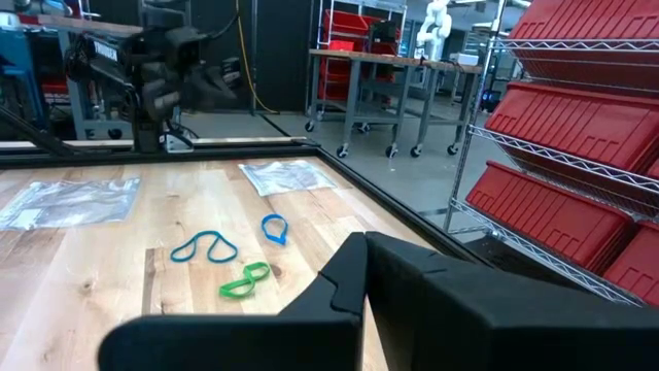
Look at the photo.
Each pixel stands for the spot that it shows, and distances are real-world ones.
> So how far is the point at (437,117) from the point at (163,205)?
~3.656 meters
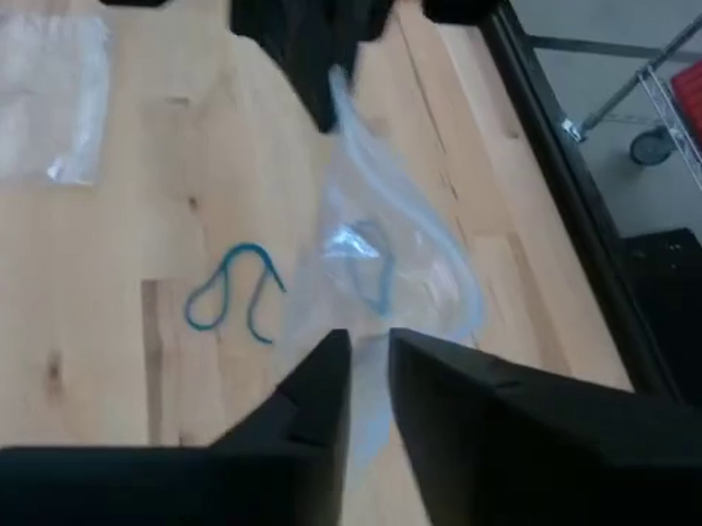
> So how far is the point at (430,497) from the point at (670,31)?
~2.713 meters
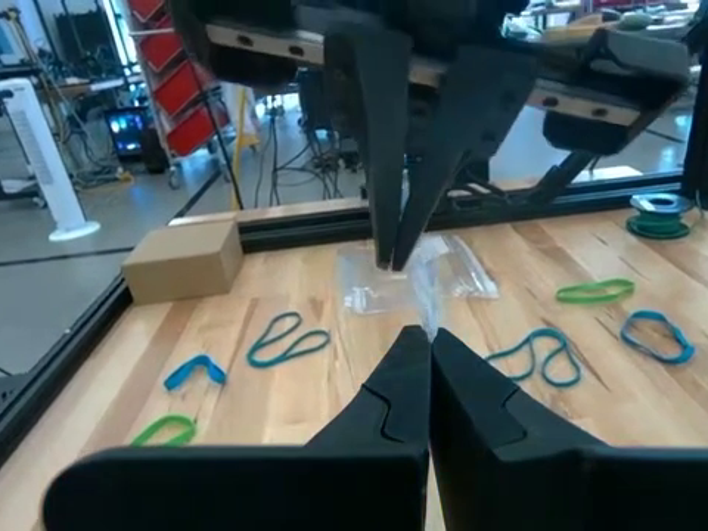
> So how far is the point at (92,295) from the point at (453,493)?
~2.597 meters
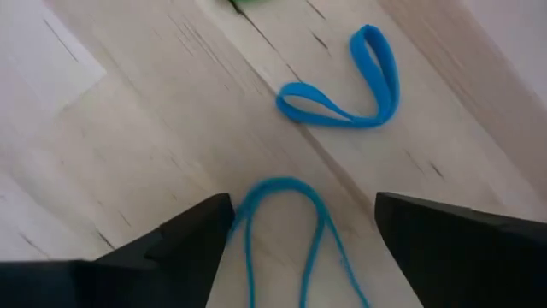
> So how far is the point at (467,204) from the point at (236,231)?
~0.099 meters
